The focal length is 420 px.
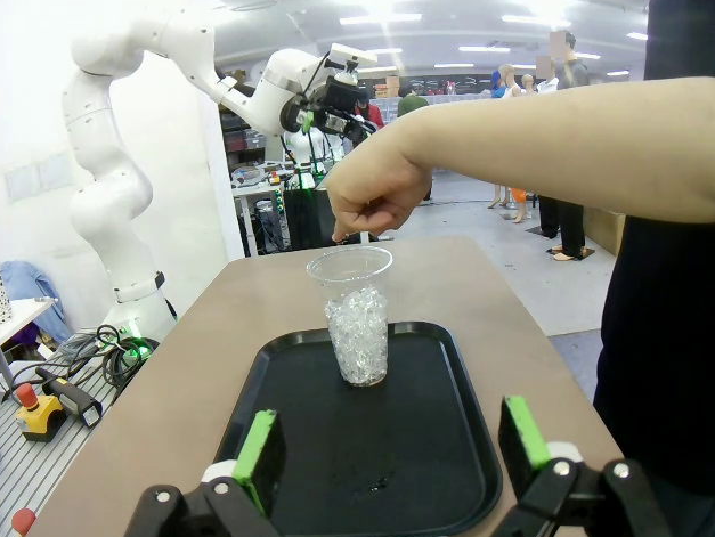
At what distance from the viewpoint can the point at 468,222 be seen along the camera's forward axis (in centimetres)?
440.9

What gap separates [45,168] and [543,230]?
13.242 feet

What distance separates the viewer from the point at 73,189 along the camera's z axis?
1.86 meters

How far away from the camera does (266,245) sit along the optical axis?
3.85 metres

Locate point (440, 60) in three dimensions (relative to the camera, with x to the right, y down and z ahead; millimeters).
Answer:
(1176, -2934, 5308)

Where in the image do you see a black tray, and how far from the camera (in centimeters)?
[325,453], 36.0 centimeters

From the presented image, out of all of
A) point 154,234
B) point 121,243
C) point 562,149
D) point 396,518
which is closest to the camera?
point 562,149

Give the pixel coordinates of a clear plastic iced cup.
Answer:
[359,322]

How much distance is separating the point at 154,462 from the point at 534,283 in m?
2.88

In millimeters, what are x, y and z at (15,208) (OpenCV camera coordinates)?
(-2037, -384, 1863)

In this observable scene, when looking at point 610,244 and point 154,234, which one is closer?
point 154,234

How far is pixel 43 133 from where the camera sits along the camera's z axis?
172.1 centimetres

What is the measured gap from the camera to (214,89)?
75.2 centimetres

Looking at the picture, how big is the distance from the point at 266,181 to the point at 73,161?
157.9 cm

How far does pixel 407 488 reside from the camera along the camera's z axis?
0.31 meters

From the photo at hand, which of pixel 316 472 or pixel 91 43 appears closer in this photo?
pixel 316 472

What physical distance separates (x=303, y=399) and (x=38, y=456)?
1.735 feet

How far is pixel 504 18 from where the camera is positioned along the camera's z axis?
4.75 m

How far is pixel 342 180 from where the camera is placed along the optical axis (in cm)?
37.1
